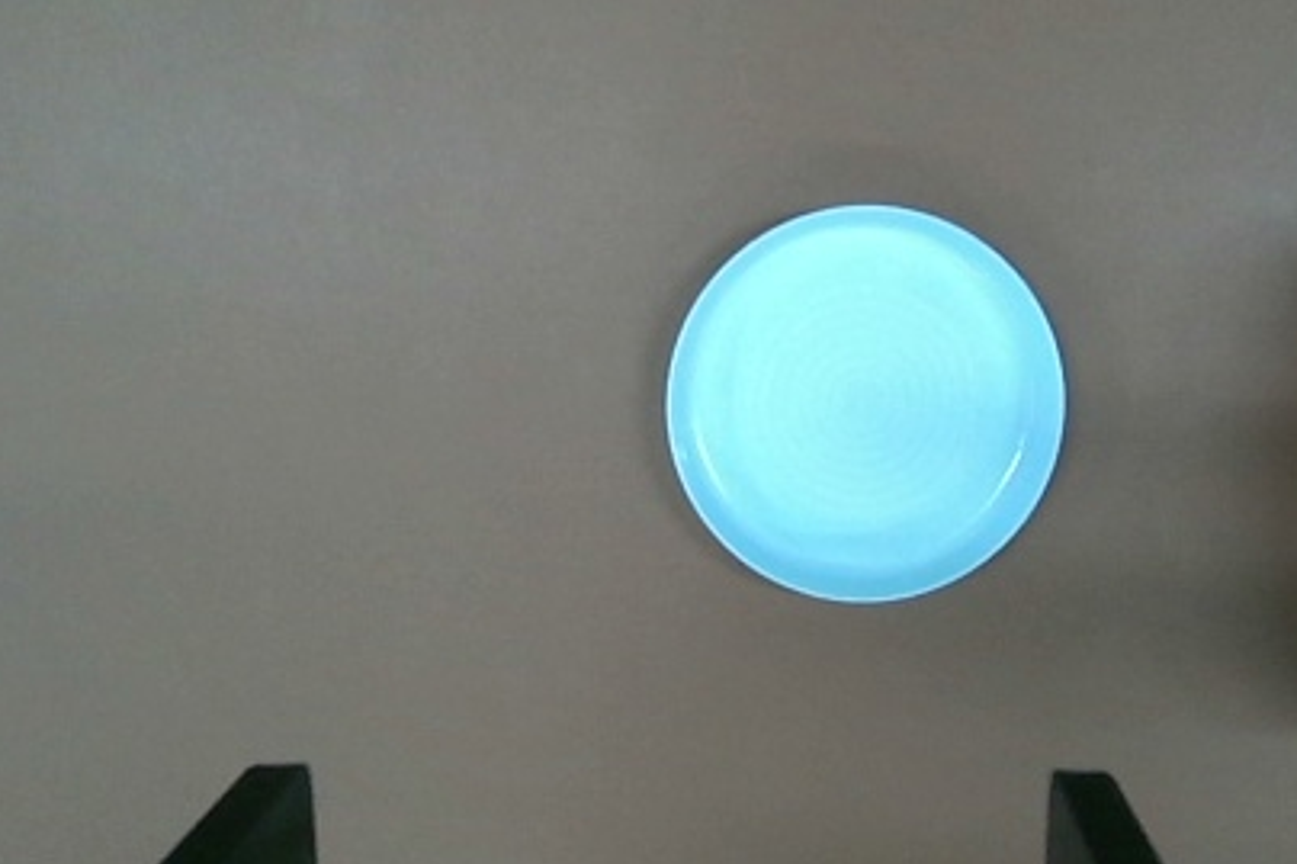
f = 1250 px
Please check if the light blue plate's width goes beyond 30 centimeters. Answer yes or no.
No
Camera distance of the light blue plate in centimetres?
59 centimeters or so.
